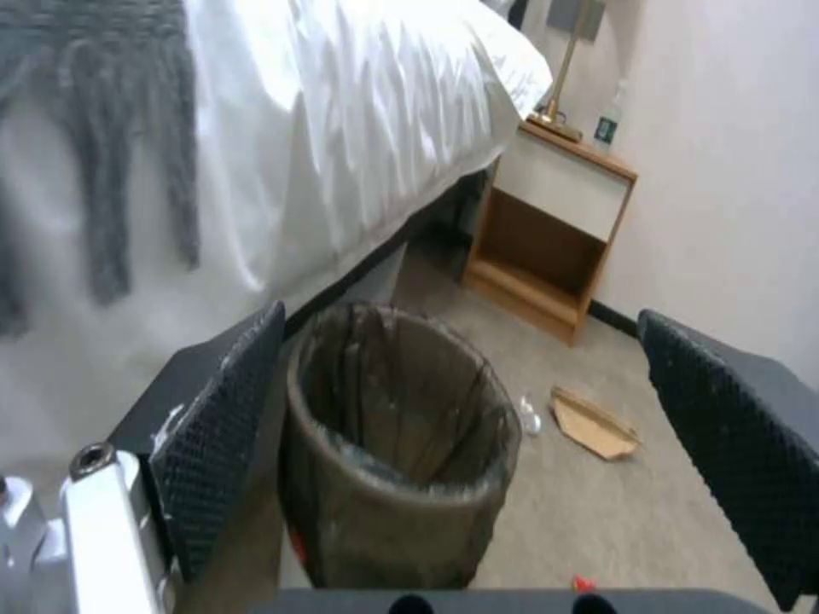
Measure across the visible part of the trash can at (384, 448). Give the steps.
True size ≈ 21.5 cm
Endpoints: (281, 439), (515, 461)
Size in pixels = √((515 − 281)² + (461 − 439)²) = 235 px
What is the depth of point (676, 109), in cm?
126.3
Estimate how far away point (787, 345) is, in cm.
135.0
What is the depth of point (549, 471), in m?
0.831
